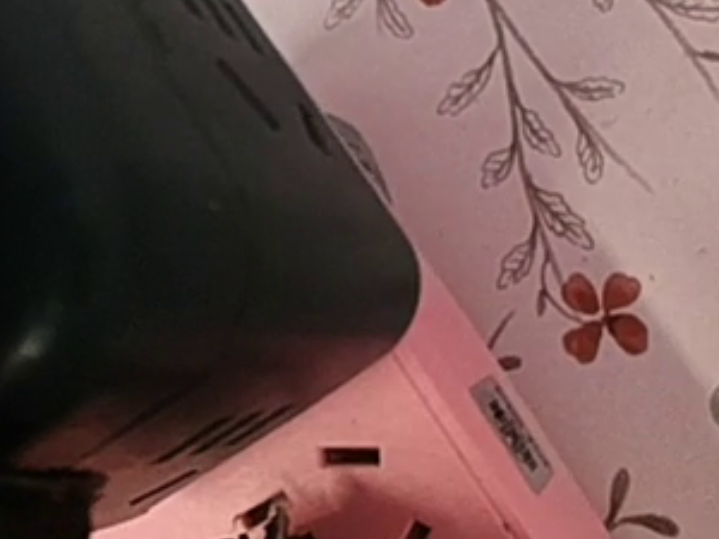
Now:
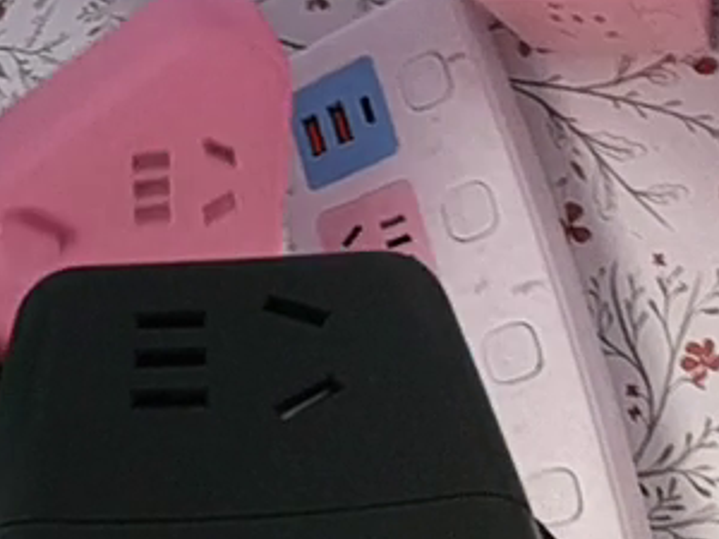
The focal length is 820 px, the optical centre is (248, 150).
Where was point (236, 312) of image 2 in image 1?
on the gripper
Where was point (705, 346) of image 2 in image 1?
out of view
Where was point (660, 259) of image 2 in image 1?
out of view
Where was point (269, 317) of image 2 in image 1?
on the gripper
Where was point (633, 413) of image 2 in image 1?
out of view
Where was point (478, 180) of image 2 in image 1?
out of view
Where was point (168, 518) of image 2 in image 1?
on the gripper
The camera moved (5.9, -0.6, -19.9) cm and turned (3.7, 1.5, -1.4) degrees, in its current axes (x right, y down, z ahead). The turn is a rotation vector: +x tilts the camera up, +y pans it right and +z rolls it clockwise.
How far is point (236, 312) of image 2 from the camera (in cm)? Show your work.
Match in image 1: it moves with the camera, so can't triangulate
Estimated depth: about 9.6 cm
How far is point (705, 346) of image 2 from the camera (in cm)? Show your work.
Match in image 1: out of view, so can't triangulate
Estimated depth: about 20.4 cm
